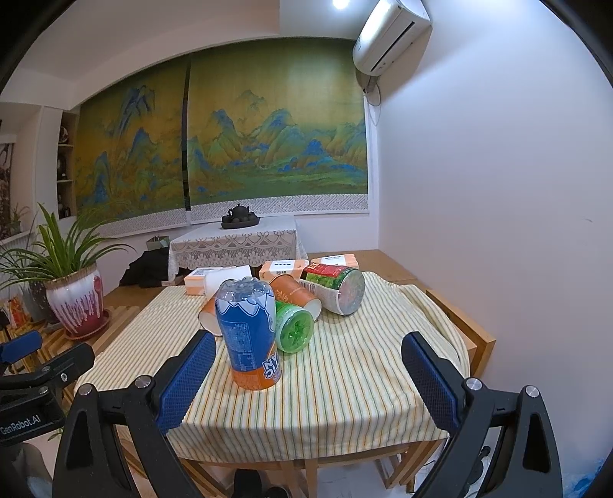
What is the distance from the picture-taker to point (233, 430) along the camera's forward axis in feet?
0.65

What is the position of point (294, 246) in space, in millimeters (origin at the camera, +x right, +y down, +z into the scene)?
(-67, -93, 1194)

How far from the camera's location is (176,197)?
169.0cm

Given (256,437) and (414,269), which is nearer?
(256,437)

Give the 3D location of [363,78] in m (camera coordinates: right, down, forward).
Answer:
(0.461, -1.572, 1.490)

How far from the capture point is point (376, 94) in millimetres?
1480

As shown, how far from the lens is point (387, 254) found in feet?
5.94

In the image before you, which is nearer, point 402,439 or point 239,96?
point 402,439

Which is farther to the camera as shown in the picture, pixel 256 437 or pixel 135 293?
pixel 135 293

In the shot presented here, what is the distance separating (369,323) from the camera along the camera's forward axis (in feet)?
1.26

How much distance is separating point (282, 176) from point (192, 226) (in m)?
0.85

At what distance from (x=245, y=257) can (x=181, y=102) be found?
1535 millimetres

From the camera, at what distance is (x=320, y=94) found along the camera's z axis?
155.2cm

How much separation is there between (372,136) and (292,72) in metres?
0.87

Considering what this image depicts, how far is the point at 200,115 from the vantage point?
150.8 centimetres

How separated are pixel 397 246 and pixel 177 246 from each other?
4.685ft

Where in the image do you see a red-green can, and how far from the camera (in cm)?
(336, 289), 38.1 cm

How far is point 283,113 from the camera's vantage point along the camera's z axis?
5.213 feet
